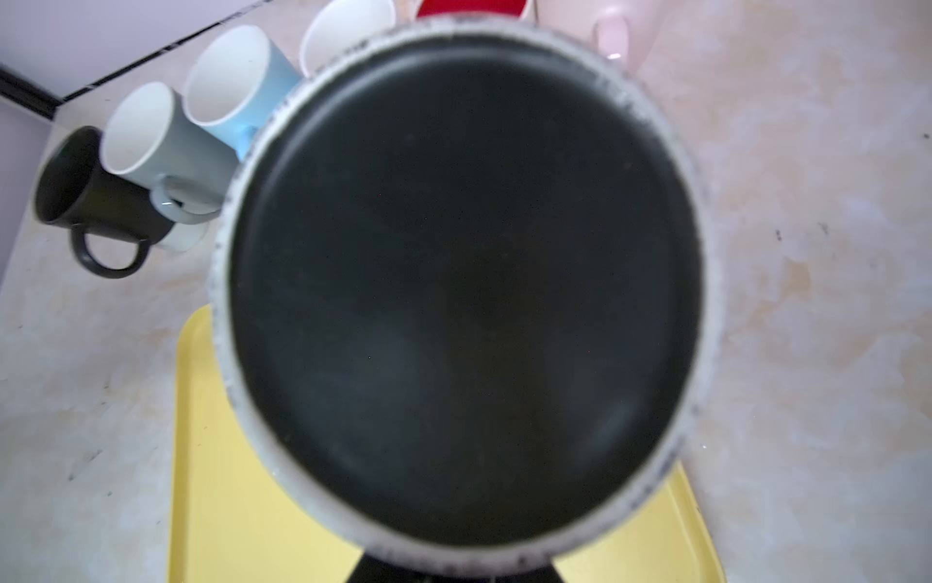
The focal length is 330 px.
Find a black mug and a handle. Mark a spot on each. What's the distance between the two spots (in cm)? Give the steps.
Black mug: at (85, 201), depth ≈ 27.3 cm
Handle: at (186, 189), depth ≈ 27.9 cm
Offset in the image plane ≈ 8.1 cm
Depth offset = 27.9 − 27.3 = 0.6 cm
Straight-line distance = √(offset in the image plane² + depth offset²) = √(8.1² + 0.6²) = 8.1 cm
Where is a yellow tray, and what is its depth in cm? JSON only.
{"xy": [244, 535], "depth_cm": 26.0}
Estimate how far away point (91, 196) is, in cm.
27.5
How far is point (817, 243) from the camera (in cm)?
19.2
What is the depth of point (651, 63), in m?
0.251
